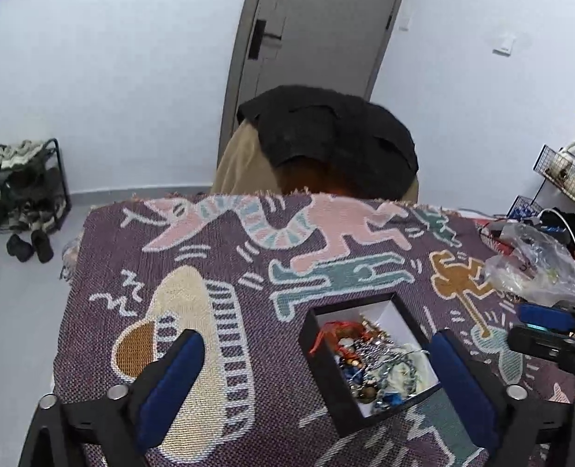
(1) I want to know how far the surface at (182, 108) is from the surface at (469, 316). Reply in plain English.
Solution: The surface at (182, 108) and the surface at (469, 316) are 158.5 centimetres apart.
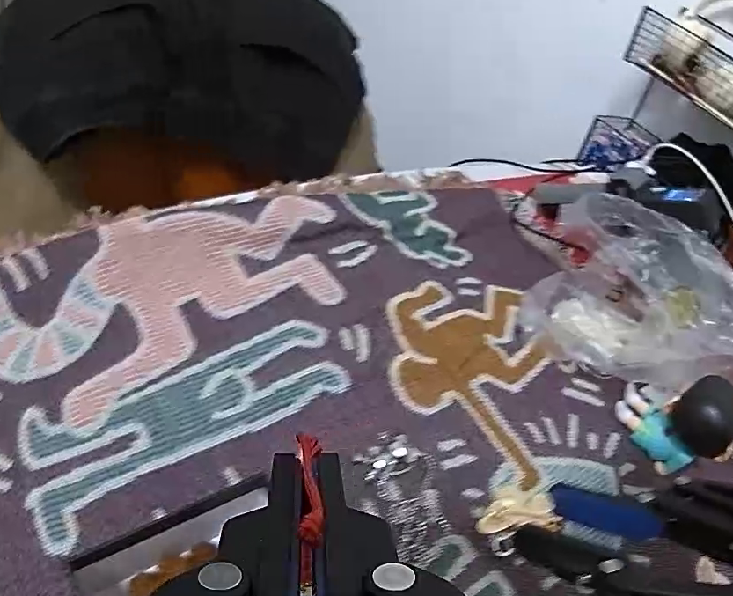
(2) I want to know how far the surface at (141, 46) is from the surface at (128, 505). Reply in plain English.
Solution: The surface at (141, 46) and the surface at (128, 505) are 45.9 centimetres apart.
